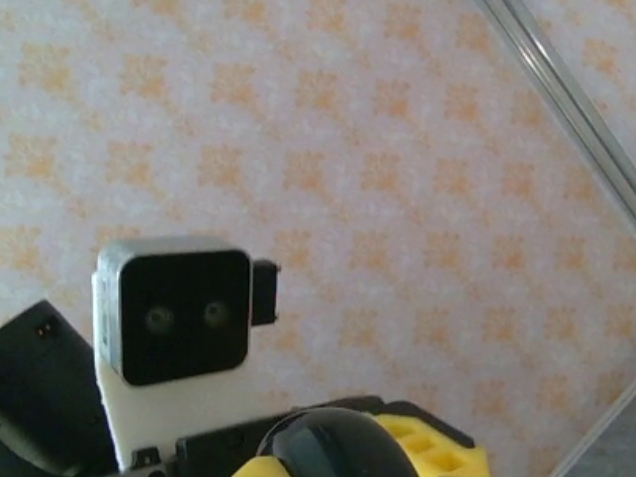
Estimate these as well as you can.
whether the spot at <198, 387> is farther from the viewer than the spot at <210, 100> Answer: No
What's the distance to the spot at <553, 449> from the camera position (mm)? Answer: 780 millimetres
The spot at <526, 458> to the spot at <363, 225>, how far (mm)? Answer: 376 millimetres
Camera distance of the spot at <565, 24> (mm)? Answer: 730 millimetres
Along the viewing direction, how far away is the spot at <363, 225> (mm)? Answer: 741 millimetres
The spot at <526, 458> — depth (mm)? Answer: 772 millimetres
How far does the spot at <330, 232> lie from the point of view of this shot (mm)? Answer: 732 millimetres
